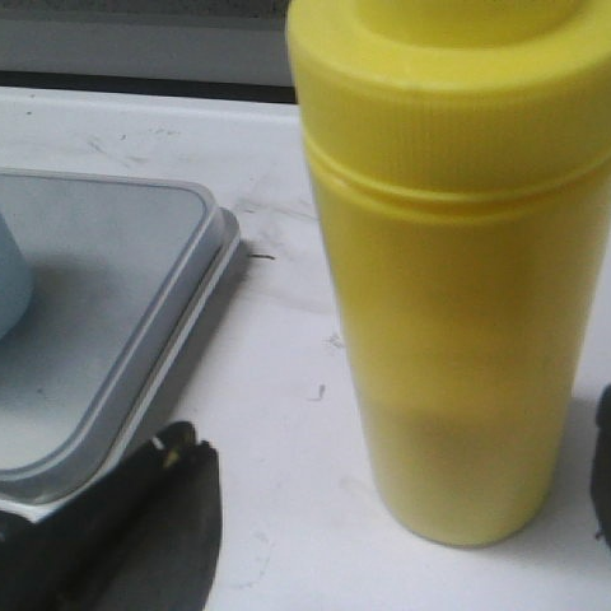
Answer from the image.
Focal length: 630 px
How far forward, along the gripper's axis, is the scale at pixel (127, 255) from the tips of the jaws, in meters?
0.148
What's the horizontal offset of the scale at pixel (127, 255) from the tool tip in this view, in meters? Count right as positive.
-0.111
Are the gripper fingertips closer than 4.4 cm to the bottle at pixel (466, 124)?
no
